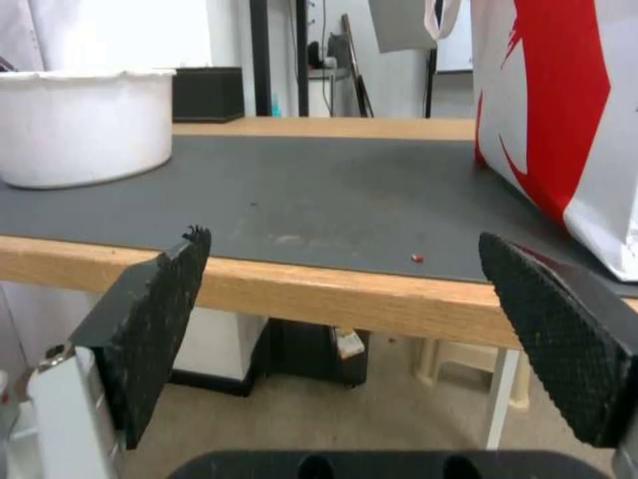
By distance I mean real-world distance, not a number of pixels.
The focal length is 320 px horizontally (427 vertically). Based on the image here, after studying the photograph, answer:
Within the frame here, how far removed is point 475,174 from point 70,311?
54.13 inches

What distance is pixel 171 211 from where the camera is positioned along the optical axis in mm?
346

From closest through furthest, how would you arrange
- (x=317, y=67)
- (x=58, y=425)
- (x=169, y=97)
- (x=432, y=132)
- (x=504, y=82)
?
(x=58, y=425), (x=504, y=82), (x=169, y=97), (x=432, y=132), (x=317, y=67)

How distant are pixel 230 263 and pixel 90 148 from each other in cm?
24.4

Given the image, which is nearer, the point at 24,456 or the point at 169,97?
the point at 24,456

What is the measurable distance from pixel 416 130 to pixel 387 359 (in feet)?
2.724

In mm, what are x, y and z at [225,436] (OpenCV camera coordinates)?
(-314, 490, 1073)

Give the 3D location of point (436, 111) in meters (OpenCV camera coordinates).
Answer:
(1.036, -0.855, 2.891)

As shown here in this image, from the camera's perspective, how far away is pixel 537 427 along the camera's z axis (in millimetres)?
1038

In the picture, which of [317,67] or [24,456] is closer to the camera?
[24,456]

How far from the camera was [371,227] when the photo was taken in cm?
30.7

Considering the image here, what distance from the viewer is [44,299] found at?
45.97 inches

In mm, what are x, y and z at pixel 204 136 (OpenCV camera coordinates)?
(-241, -159, 672)

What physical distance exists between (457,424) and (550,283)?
1.156m

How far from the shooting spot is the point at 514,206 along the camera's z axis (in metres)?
0.340

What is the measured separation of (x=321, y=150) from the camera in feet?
1.772

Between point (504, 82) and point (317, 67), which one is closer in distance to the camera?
point (504, 82)

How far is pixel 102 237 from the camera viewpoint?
0.305 m

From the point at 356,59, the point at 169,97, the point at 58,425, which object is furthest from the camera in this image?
the point at 356,59

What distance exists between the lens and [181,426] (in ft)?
3.635

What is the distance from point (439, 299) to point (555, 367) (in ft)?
0.474

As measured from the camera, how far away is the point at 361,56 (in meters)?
2.934

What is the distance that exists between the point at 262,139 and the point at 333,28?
8.585ft
